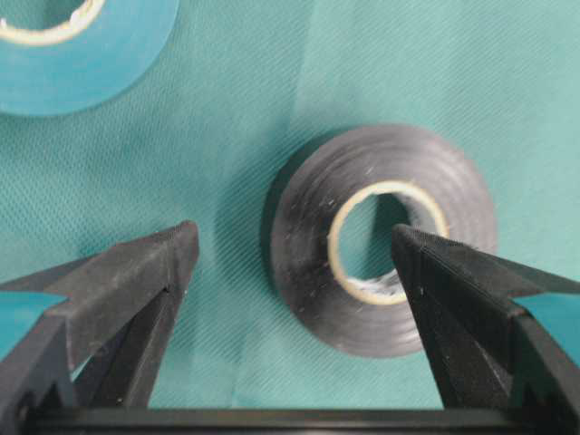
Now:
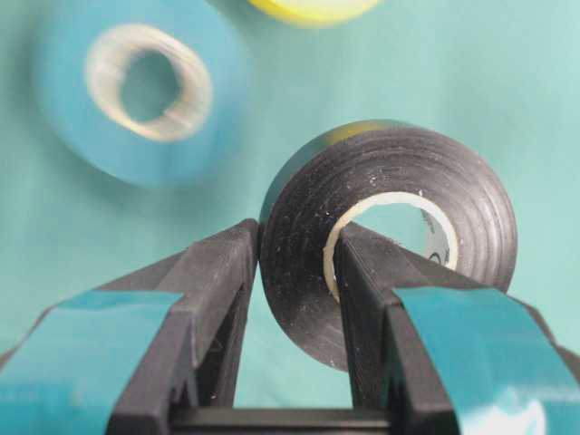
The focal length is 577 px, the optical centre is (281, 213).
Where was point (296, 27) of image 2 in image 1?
out of view
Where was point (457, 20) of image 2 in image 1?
out of view
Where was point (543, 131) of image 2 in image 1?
out of view
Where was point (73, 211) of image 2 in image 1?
out of view
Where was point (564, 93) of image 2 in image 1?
out of view
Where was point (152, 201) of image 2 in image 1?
[48, 130]
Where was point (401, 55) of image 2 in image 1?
out of view
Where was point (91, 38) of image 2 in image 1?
out of view
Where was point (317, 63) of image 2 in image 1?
out of view
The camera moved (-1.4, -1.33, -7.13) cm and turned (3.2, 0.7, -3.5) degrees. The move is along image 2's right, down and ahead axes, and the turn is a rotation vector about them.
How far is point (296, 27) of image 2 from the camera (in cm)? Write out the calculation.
In image 1: out of view, so can't triangulate
Depth by eye ≈ 23.8 cm
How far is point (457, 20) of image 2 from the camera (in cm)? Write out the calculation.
In image 1: out of view, so can't triangulate
Depth by eye ≈ 25.4 cm
